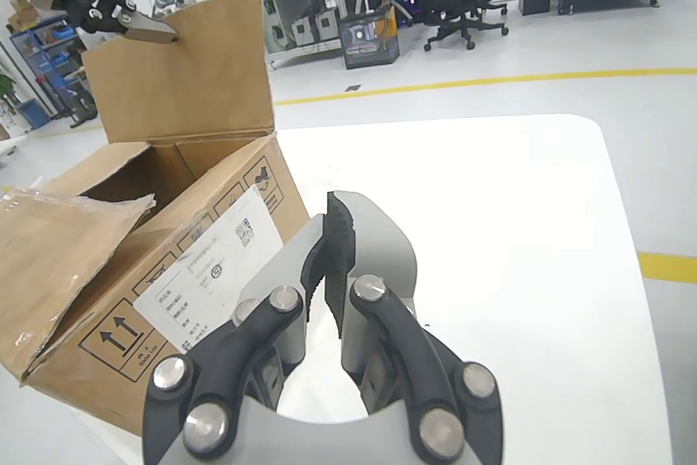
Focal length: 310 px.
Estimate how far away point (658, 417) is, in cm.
18.6
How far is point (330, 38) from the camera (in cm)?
315.2
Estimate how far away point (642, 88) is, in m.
1.528
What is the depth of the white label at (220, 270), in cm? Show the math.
Actual span ~ 12.3 cm
Edge pixels: (159, 331), (272, 219)
Span in the image = sqrt((272 - 159)**2 + (331 - 219)**2) = 159 px
Depth = focal length * actual span / span in the image = 310 * 12.3 / 159 = 24.0 cm
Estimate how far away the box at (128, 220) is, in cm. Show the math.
Actual span ~ 27.3 cm
Edge pixels: (10, 372), (263, 50)
Span in the image = sqrt((263 - 10)**2 + (372 - 50)**2) = 410 px
Depth = focal length * actual span / span in the image = 310 * 27.3 / 410 = 20.6 cm
